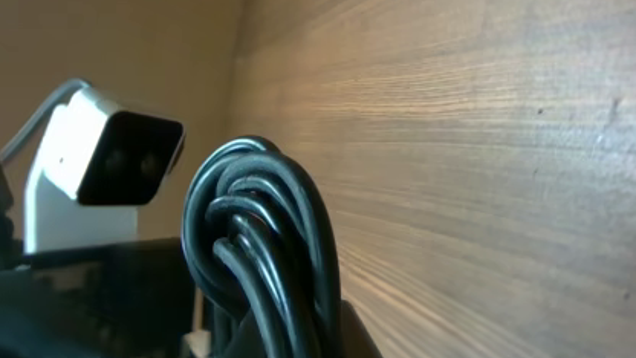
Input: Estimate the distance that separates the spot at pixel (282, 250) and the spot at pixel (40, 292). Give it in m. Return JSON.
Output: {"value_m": 0.101}
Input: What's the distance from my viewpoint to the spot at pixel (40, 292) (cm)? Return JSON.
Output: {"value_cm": 14.9}
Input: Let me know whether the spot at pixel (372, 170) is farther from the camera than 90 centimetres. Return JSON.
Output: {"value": false}
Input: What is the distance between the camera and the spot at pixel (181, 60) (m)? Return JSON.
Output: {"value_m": 0.847}
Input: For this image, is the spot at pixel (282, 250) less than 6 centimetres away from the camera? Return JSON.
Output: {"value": false}
